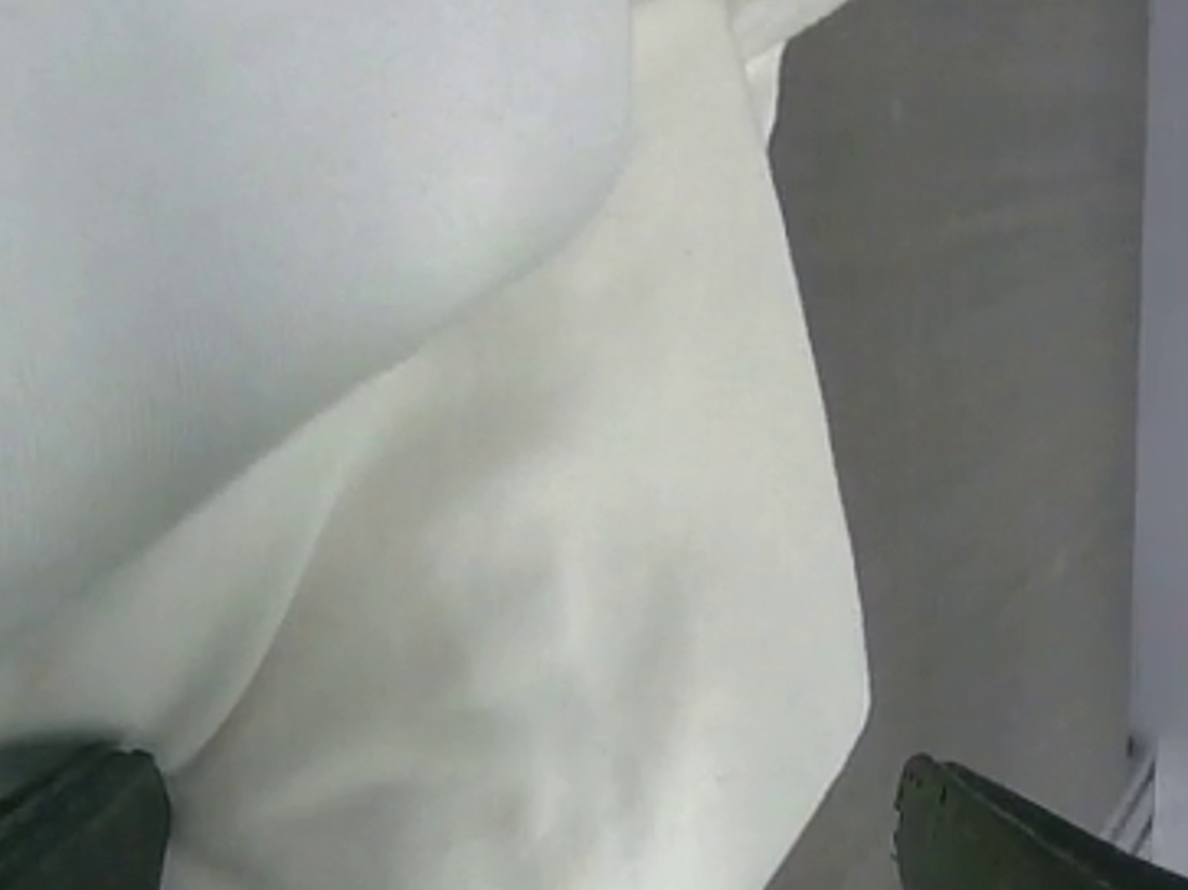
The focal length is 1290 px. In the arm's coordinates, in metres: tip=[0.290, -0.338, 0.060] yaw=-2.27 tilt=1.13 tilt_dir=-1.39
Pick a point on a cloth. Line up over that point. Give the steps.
Cloth: pixel (175, 292)
Going straight down, the gripper lands at: (292, 743)
Gap right in the image: about -0.033 m
Gap up in the image: about 0.053 m
Image right, in the arm's axes = (cos(yaw), sin(yaw)) = (cos(-2.27), sin(-2.27)) = (-0.644, -0.765)
Image up, in the arm's axes = (-sin(yaw), cos(yaw)) = (0.765, -0.644)
Move = gap right * image right + gap up * image up = -0.033 * (-0.644, -0.765) + 0.053 * (0.765, -0.644) = (0.062, -0.009) m
New position = tip + move = (0.290, -0.338) + (0.062, -0.009) = (0.352, -0.347) m
Distance to move = sqrt(0.062^2 + (-0.009)^2) = 0.063 m
Lined up before moving (within 0.02 m)? 0.063 >= 0.02, so no
